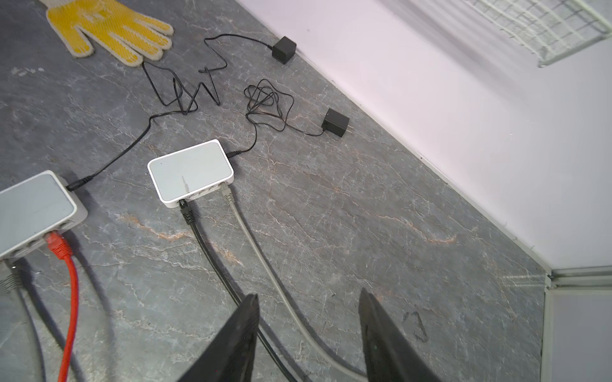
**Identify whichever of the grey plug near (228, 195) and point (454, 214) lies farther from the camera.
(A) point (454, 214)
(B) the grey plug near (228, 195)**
(A)

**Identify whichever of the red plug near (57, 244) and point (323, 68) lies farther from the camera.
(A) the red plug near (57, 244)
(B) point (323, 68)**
(B)

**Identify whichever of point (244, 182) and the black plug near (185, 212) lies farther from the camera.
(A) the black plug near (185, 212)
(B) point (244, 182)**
(B)

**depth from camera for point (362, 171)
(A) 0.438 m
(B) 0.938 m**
(A)

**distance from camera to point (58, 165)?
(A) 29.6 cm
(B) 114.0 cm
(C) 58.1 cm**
(A)

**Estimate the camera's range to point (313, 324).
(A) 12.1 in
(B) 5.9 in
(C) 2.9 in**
(A)

